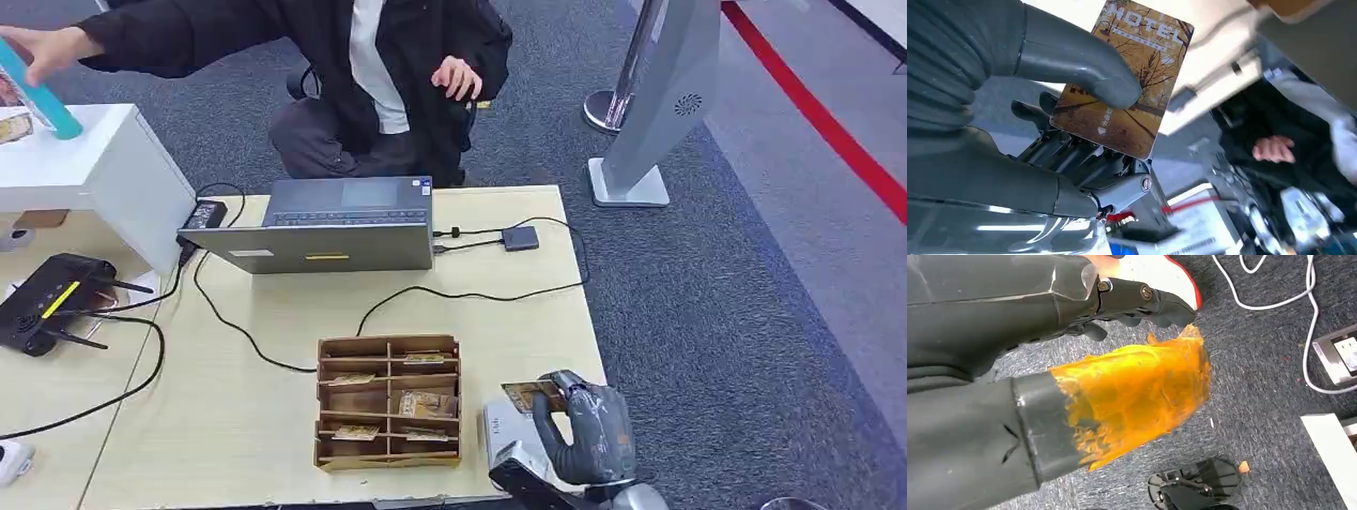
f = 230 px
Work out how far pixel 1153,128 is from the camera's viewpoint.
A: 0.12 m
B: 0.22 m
A: 0.12 m

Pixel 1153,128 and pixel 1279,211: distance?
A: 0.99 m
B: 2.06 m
B: 2.06 m

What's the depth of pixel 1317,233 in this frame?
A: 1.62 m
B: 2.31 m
A: 1.62 m

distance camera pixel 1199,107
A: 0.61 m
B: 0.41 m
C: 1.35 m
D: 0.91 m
A: 0.61 m

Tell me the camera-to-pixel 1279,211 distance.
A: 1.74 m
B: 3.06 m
A: 1.74 m

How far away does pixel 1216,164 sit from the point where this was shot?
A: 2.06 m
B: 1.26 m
A: 2.06 m

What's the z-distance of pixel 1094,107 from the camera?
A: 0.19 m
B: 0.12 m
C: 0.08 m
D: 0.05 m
B: 0.12 m

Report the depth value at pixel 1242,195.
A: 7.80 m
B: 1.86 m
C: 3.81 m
B: 1.86 m

